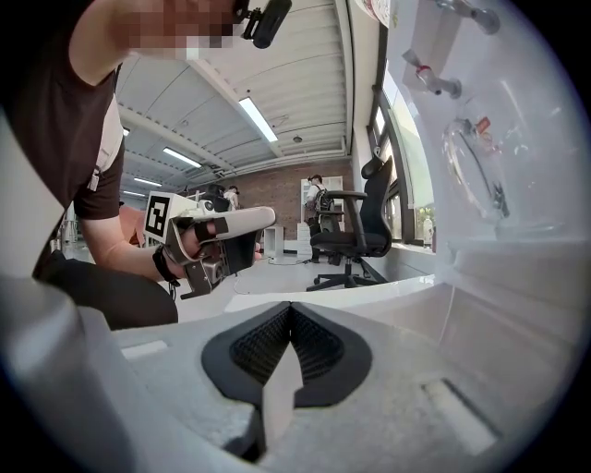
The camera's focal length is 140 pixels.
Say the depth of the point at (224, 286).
approximately 1056 mm
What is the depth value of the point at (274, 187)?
approximately 4079 mm
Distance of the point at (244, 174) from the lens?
approximately 4553 mm
